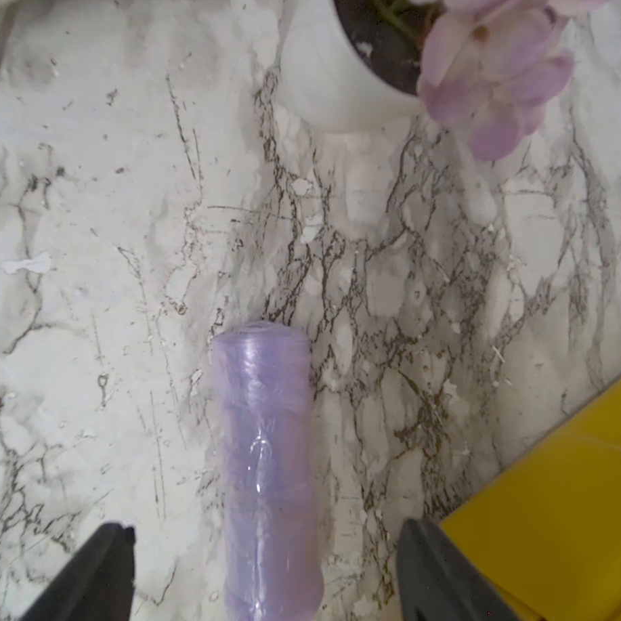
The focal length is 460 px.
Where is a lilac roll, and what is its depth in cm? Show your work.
Location: (258, 354)
Edge pixels: (223, 480), (312, 475)
Apparent size = √((312 − 223)² + (480 − 475)²) = 89 px
Physical size ≈ 3.2 cm
Depth = focal length × physical size ÷ apparent size = 460 × 3.2 ÷ 89 = 16.5 cm
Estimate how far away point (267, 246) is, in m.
0.193
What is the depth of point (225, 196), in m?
0.187
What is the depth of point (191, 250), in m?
0.182
